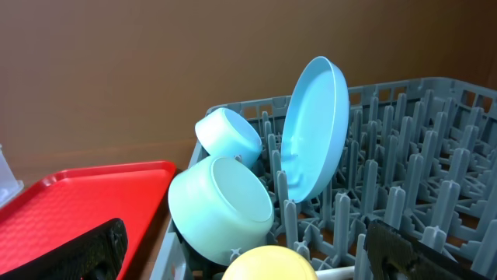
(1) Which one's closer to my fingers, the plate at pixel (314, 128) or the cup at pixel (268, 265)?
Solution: The cup.
